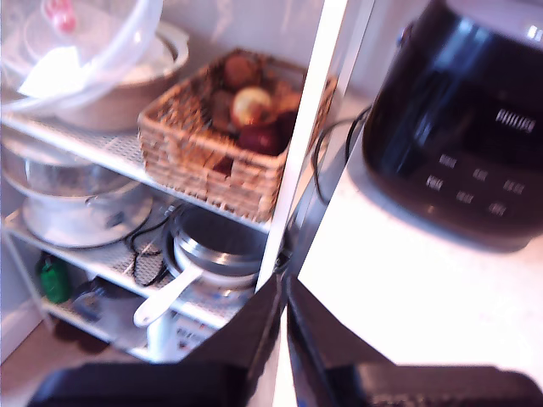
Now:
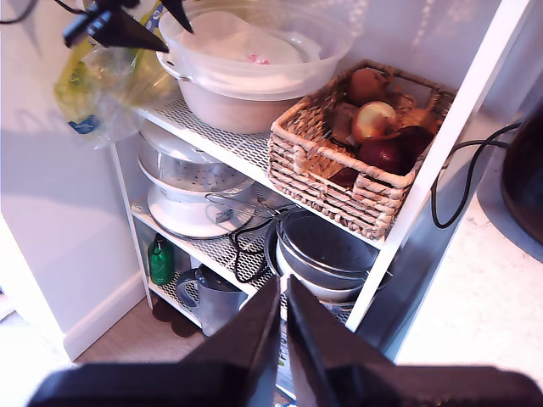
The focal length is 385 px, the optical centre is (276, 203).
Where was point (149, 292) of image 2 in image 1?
[46, 315]
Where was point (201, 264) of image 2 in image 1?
[96, 275]
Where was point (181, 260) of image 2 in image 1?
[76, 275]
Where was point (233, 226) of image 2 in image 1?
[127, 229]
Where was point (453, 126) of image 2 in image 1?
[310, 105]
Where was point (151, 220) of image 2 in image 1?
[31, 236]
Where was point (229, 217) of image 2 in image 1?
[120, 220]
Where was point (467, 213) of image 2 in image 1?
[339, 186]
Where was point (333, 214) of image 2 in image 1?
[218, 203]
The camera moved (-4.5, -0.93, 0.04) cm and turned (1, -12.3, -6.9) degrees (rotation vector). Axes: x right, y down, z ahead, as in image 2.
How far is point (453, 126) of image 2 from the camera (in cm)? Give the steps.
In image 1: (310, 105)
Lens distortion: small
Corrected for the turn = (310, 105) rotated by (-1, 12.3, 6.9) degrees = (408, 118)
Shift in x = 408 − 453 = -45 px
Pixels from centre = 408 − 276 = 132 px
Depth = (focal length × move right − pixels from centre × move ahead) / shift = (385 × (-4.5) − 132 × 0.04) / (-45) = (-1732.5 − 5.28) / (-45) = -1737.78 / (-45) = 38.6 cm
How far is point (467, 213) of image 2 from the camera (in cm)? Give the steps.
In image 1: (339, 186)
Lens distortion: small
Corrected for the turn = (339, 186) rotated by (-1, 12.3, 6.9) degrees = (429, 205)
Shift in x = 429 − 467 = -38 px
Pixels from centre = 429 − 276 = 153 px
Depth = (focal length × move right − pixels from centre × move ahead) / shift = (385 × (-4.5) − 153 × 0.04) / (-38) = (-1732.5 − 6.12) / (-38) = -1738.62 / (-38) = 45.8 cm
